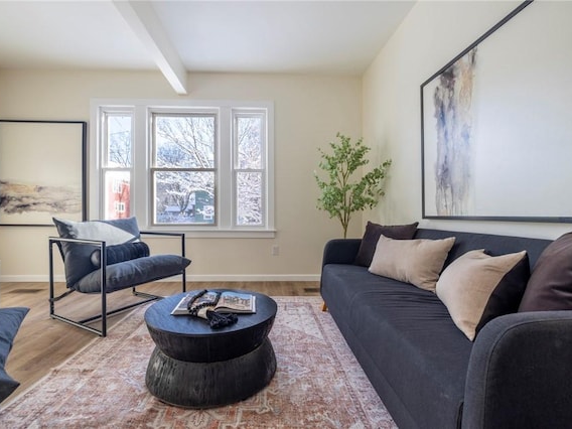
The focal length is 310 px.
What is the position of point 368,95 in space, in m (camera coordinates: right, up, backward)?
(1.02, 1.48, -3.76)

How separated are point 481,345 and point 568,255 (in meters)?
0.54

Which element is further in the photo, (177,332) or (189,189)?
(189,189)

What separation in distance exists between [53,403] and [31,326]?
4.16ft

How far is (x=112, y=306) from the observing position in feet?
9.33

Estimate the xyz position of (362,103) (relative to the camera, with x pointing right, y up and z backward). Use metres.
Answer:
(0.99, 1.44, -3.94)

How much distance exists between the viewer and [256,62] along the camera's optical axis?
3.60m

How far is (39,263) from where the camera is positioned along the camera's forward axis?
3788mm

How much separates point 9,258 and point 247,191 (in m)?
2.98

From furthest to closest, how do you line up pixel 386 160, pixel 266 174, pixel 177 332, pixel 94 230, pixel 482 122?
pixel 266 174 > pixel 386 160 > pixel 94 230 > pixel 482 122 > pixel 177 332

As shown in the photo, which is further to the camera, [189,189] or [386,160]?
[189,189]

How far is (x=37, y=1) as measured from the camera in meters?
2.62

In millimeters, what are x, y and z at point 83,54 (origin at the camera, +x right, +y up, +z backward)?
(-2263, 1783, -3455)

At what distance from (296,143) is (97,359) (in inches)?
117

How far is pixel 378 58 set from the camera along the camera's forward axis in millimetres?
3431

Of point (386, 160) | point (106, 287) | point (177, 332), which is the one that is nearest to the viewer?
point (177, 332)

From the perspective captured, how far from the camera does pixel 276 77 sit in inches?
153

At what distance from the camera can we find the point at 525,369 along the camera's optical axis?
678mm

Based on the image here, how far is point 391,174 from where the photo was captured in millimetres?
3109

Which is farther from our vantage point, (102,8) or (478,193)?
(102,8)

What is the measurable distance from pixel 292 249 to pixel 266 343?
2.31 metres

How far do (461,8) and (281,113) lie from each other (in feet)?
7.37

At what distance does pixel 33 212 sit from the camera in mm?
3752
